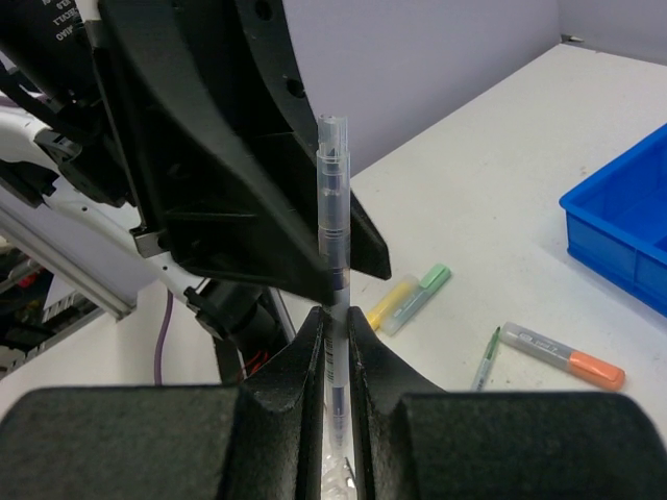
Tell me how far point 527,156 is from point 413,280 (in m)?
0.275

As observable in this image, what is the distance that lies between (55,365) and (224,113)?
84.0 centimetres

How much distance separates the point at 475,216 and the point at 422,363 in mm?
236

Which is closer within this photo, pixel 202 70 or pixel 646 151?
pixel 202 70

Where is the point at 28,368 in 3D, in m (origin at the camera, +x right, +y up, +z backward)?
(-0.627, -0.224, -0.811)

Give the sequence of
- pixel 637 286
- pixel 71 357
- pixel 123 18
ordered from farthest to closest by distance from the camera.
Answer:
1. pixel 71 357
2. pixel 637 286
3. pixel 123 18

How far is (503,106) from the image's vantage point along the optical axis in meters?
0.731

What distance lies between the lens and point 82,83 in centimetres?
19.7

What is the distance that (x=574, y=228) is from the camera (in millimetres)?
445

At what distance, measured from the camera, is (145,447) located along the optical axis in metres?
0.031

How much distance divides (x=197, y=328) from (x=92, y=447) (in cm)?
68.7

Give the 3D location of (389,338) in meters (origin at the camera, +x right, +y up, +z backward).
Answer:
(0.060, -0.103, -0.516)

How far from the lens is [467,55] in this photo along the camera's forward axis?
78.0cm

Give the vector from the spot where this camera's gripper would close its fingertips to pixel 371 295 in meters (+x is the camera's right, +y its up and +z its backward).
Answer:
(0.043, -0.036, -0.424)

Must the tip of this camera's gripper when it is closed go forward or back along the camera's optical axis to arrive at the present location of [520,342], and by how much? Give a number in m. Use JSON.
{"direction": "forward", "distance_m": 0.282}

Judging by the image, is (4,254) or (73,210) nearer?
(73,210)

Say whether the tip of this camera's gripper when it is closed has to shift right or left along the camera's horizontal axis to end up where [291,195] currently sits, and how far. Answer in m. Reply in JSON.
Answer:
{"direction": "left", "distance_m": 0.018}

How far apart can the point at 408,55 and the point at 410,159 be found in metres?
0.188

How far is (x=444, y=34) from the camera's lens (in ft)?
2.424

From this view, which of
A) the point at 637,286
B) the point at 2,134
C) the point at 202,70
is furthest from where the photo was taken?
the point at 637,286

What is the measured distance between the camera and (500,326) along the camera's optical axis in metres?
0.463

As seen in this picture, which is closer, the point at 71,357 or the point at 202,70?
the point at 202,70

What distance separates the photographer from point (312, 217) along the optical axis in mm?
154

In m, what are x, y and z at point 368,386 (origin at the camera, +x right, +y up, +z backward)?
(0.005, -0.024, -0.075)

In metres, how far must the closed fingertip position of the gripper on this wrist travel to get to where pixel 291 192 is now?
0.047

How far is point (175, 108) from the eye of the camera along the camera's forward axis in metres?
0.125

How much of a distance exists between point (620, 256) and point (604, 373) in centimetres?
11.8
